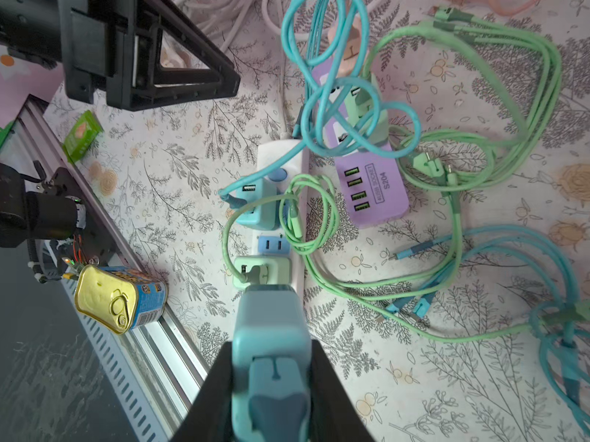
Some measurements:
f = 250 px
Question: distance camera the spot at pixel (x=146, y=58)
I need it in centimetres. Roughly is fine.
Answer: About 15 centimetres

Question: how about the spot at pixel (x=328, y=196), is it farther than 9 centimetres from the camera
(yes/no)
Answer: Yes

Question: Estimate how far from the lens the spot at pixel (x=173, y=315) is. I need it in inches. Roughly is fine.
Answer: About 12 inches

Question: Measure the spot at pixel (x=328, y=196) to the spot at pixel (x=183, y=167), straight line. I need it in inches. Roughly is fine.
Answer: About 9 inches

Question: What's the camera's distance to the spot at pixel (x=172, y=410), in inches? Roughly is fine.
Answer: About 11 inches

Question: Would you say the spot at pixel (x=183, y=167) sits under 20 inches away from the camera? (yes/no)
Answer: Yes

